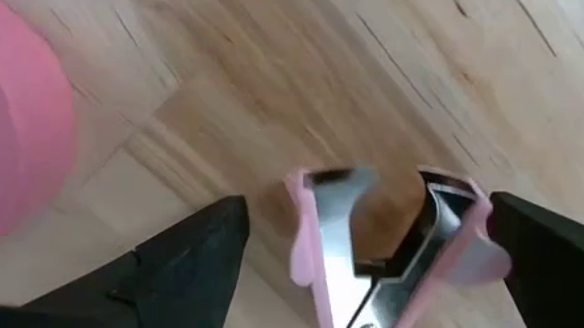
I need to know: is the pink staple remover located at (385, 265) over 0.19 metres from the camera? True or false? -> false
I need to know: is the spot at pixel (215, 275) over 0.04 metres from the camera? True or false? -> true
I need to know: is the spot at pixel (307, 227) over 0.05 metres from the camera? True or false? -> true
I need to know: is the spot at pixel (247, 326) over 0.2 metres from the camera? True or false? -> false
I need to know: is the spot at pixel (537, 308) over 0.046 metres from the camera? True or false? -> true
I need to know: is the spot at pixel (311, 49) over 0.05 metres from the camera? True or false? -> true
